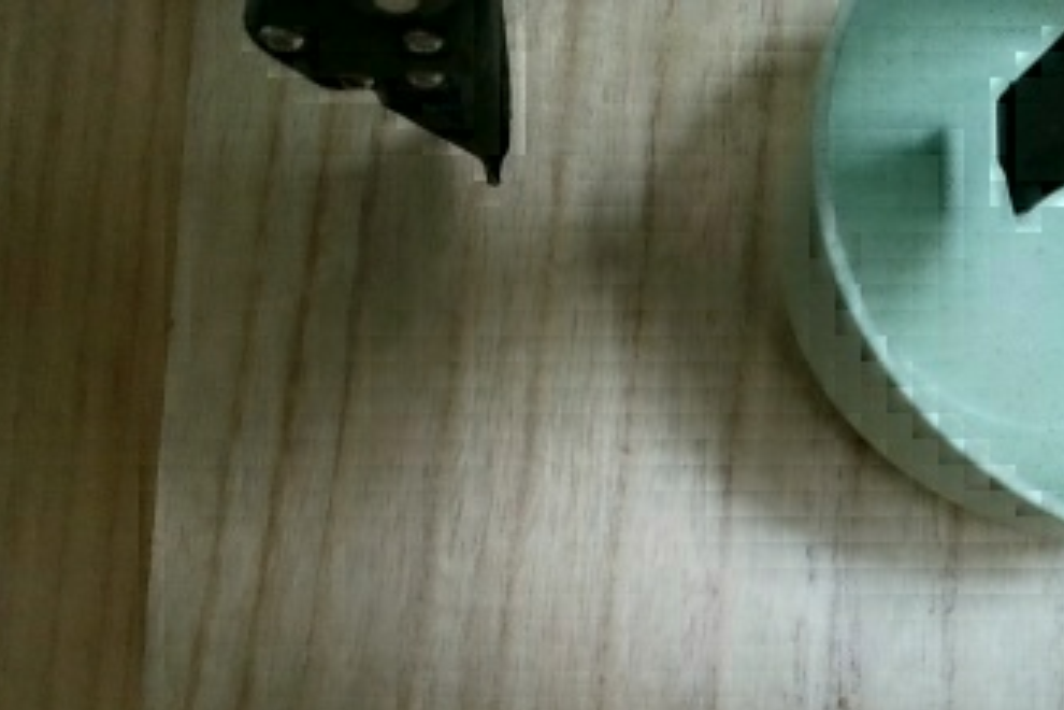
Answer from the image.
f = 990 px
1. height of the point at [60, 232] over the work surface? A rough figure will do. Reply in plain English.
Its height is 4 cm.
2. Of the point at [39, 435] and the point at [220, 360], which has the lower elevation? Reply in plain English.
The point at [220, 360] is lower.
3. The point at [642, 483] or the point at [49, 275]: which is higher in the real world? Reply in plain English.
It's the point at [49, 275].
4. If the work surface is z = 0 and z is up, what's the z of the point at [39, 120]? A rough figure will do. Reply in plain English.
Its height is 5 cm.
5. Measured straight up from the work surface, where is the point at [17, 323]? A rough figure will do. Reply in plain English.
It's 5 cm up.
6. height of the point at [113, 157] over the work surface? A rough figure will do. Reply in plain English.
It's 3 cm up.
